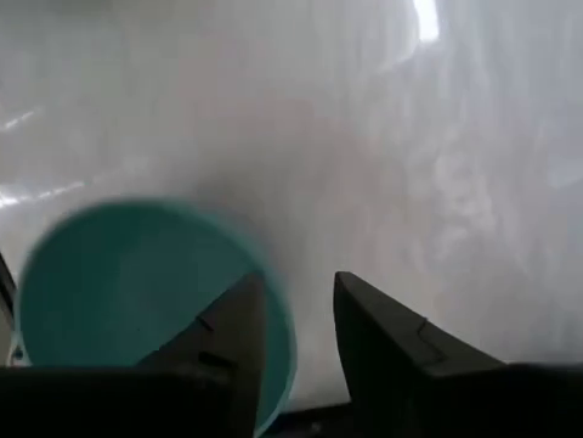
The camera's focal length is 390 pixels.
Question: Check whether the distance from the camera to point (199, 54) exceeds 0.12 metres. Return a boolean.
Answer: True

Question: Check whether the distance from the camera to point (484, 274) exceeds 0.1 metres. Return a boolean.
Answer: True

Question: Check whether the distance from the camera to point (372, 326) exceeds 0.2 metres. Return a boolean.
Answer: False

